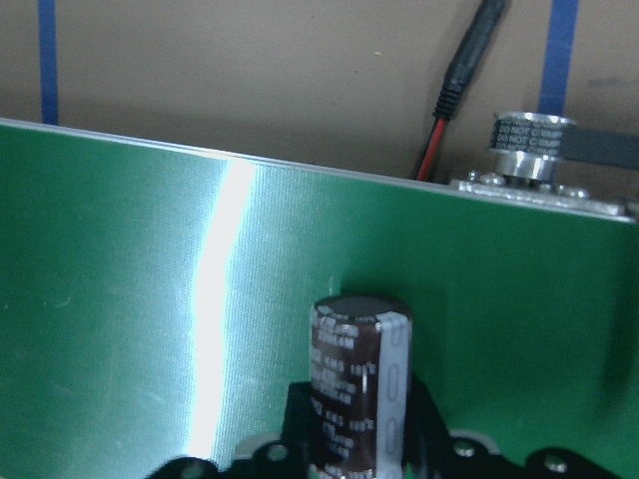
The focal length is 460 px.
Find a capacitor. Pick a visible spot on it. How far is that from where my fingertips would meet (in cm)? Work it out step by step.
Where the fingertips would meet: pixel (356, 409), depth ≈ 16.0 cm
Capacitor: pixel (360, 333), depth ≈ 13.1 cm
Forward = object depth - fingertip depth = 13.1 - 16.0 = -2.9 cm
Right of the fingertips ≈ -0.1 cm
Down from the fingertips ≈ -3.2 cm
Distance = sqrt(forward^2 + right^2 + down^2) = sqrt((-2.9)^2 + (-0.1)^2 + (-3.2)^2) = 4.3 cm
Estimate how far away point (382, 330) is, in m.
0.131
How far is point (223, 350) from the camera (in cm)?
16.5
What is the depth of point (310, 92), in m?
0.210
